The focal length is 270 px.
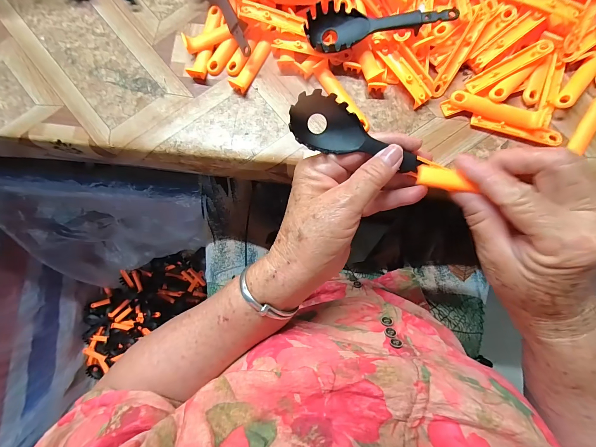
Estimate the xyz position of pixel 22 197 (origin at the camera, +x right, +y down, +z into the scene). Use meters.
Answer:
(-0.634, -0.060, 0.631)

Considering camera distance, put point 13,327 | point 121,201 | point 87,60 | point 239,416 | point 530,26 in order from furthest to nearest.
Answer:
point 13,327
point 121,201
point 87,60
point 530,26
point 239,416

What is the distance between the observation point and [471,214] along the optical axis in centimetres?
19.5

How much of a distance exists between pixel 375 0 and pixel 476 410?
0.337 meters

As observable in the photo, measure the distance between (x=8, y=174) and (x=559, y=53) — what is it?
0.870 metres

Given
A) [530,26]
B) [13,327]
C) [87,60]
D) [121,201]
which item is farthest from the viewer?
[13,327]

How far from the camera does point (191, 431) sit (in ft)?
0.536

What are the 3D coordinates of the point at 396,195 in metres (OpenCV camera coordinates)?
(0.079, -0.022, 0.218)

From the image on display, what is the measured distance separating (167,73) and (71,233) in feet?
2.139

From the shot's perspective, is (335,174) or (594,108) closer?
(335,174)

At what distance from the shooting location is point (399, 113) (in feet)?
0.841

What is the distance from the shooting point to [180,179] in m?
0.538

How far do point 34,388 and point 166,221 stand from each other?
63.3 cm

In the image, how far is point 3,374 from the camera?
697mm

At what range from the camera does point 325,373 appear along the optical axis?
0.601 ft

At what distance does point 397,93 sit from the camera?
10.15 inches

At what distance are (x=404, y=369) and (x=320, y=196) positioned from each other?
13.5 cm

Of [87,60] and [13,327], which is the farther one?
[13,327]

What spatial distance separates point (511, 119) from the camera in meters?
0.242

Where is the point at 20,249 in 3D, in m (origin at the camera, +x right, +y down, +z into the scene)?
(-0.700, 0.066, 0.691)

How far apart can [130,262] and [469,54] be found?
3.143ft

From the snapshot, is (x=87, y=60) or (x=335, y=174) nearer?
(x=335, y=174)

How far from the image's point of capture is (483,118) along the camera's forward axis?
24.8 cm
